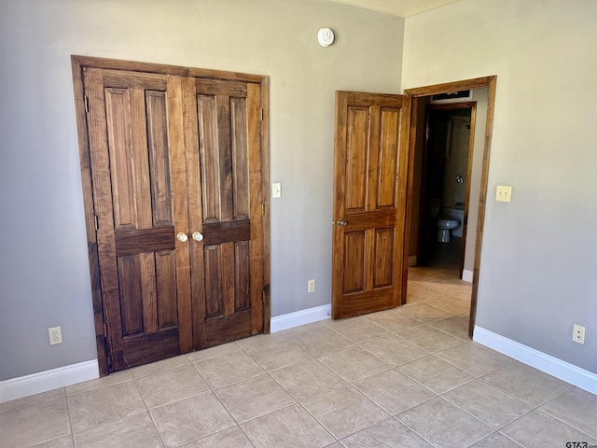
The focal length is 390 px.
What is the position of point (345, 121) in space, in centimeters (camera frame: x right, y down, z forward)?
(40, -88, 338)

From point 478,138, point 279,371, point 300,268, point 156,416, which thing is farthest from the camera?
point 478,138

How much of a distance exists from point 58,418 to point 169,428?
26.7 inches

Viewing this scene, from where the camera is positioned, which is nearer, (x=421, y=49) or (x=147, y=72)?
(x=147, y=72)

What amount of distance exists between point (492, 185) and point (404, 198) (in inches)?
35.7

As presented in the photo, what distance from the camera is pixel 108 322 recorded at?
2.70m

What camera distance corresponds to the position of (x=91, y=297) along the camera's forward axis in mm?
2625

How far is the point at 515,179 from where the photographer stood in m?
2.90

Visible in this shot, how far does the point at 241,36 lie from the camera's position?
9.53 feet

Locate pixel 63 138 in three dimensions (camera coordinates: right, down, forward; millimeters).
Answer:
(-1442, -525, 2414)

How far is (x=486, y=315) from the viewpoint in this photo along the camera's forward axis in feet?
10.5

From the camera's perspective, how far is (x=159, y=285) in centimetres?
286

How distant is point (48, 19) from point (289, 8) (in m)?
1.67

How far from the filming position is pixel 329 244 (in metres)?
3.63

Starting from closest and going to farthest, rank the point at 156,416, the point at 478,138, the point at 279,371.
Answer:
1. the point at 156,416
2. the point at 279,371
3. the point at 478,138

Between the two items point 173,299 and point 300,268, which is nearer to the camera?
point 173,299

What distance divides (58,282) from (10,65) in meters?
1.30

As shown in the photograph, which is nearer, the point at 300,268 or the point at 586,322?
the point at 586,322

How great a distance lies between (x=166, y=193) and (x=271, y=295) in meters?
1.24

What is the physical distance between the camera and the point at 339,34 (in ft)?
11.0

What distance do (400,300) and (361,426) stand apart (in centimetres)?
194

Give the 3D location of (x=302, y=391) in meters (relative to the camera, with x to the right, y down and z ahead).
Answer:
(0.03, 1.09, 2.56)

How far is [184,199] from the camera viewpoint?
2842 mm
